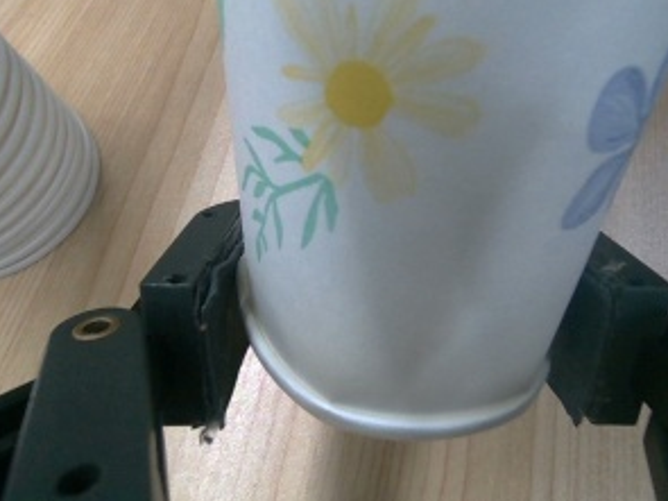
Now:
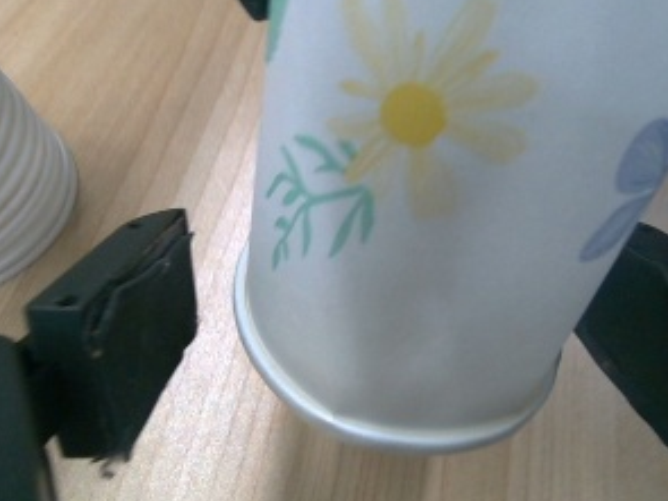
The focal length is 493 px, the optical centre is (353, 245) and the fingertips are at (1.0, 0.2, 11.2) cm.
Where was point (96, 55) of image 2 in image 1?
[110, 33]
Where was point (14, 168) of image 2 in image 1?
[38, 149]
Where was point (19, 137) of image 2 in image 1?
[40, 118]
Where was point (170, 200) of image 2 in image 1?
[191, 176]
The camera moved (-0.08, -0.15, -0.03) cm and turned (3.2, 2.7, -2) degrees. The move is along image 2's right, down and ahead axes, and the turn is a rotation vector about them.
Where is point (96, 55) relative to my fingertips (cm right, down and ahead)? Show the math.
Same point in image 1: (110, 33)
Lens distortion: small
Without the rotation = (110, 33) rotated by (-3.2, -2.7, 2) degrees = (94, 52)
Disparity in y = 52 − 55 = -3 px, too small to triangulate
Estimated depth ≈ 20.3 cm
Right of the camera = (x − centre x) × depth / focal length = (96 − 353) × 20.3 / 493 = -10.6 cm
Down from the camera = (y − centre y) × depth / focal length = (55 − 245) × 20.3 / 493 = -7.8 cm
From the fingertips = (right, down, depth) − fingertips = (-10.6, -7.8, 20.3) − (1.0, 0.2, 11.2) = (-11.6, -8.0, 9.1) cm
Would closing now pinch that exact spot? no
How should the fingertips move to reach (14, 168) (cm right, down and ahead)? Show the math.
Same point in image 1: (38, 149)
Lens distortion: small
Without the rotation = (38, 149) rotated by (-3.2, -2.7, 2) degrees = (11, 163)
Disparity in y = 163 − 168 = -5 px, too small to triangulate
Estimated depth ≈ 14.2 cm
Right of the camera = (x − centre x) × depth / focal length = (14 − 353) × 14.2 / 493 = -9.8 cm
Down from the camera = (y − centre y) × depth / focal length = (168 − 245) × 14.2 / 493 = -2.2 cm
From the fingertips = (right, down, depth) − fingertips = (-9.8, -2.2, 14.2) − (1.0, 0.2, 11.2) = (-10.8, -2.4, 3.0) cm
Would closing now pinch that exact spot? no
